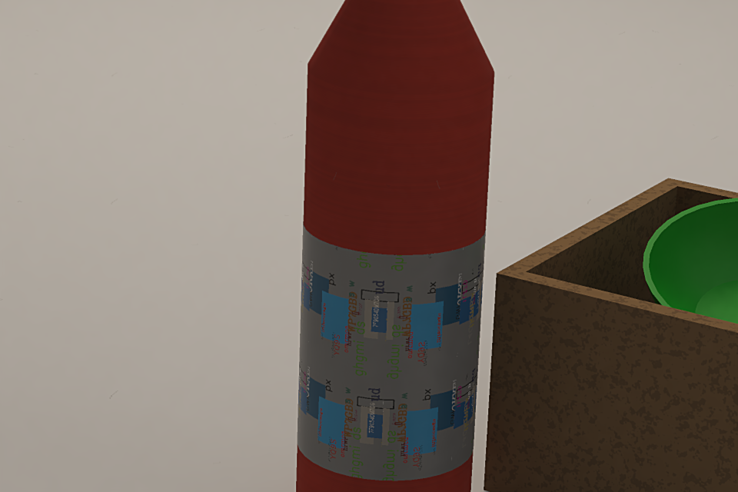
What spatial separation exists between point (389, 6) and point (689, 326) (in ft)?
0.695

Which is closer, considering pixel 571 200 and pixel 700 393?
pixel 700 393

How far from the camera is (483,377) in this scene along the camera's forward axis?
50.46 inches

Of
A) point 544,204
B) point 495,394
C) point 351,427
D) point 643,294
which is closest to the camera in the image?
point 351,427

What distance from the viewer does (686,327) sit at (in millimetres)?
1049

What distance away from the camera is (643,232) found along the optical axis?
1.219 metres

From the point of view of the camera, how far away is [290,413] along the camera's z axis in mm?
1223

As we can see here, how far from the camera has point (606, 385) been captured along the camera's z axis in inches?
42.59

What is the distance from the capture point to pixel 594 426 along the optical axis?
109.2 cm

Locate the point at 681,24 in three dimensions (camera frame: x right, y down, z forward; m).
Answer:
(0.303, -0.215, 2.129)

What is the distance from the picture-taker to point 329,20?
2.093 m

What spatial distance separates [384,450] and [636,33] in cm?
110.9

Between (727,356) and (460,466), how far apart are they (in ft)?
0.462

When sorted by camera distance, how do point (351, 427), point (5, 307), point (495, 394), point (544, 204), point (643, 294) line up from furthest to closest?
point (544, 204) > point (5, 307) > point (643, 294) > point (495, 394) > point (351, 427)

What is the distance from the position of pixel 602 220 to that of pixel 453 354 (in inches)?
6.91

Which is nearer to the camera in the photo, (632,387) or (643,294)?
(632,387)

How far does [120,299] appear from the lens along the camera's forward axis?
4.524 feet

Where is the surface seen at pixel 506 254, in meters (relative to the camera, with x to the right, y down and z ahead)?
(0.093, 0.005, 1.485)

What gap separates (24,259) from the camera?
1441 mm

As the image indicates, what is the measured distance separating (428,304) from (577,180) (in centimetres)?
63.7

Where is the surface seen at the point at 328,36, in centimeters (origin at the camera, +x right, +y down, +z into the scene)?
(-1.9, -9.7, 101.7)

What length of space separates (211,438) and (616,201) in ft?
1.679

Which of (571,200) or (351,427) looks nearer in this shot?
(351,427)
